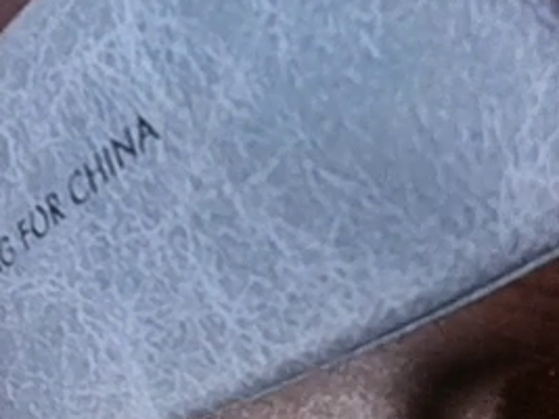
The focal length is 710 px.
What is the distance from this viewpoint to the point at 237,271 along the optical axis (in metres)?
0.079

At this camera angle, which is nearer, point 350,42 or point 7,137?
point 350,42

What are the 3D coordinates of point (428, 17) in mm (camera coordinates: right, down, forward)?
(14, -18, 65)

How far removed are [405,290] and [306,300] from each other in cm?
1.1

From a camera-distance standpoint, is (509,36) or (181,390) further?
(181,390)

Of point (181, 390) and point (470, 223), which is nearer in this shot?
point (470, 223)

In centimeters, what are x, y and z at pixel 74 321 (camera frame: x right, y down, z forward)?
(-2.8, 1.6, 9.6)

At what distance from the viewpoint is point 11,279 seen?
4.09 inches

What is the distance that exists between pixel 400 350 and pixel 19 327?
0.058 metres

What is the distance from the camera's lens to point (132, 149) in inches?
3.44

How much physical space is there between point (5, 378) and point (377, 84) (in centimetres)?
7.7

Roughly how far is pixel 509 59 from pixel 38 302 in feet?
0.242

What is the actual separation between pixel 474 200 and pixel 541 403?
0.152ft

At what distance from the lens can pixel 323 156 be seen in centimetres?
7.2

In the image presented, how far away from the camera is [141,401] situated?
89 mm

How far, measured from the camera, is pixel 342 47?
0.230 feet

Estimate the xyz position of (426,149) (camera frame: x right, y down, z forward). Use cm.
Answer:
(1.4, -0.6, 6.6)

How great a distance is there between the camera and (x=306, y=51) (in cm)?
7.3

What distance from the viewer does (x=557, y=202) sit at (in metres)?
0.059

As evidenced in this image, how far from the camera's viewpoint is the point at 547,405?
0.094 metres
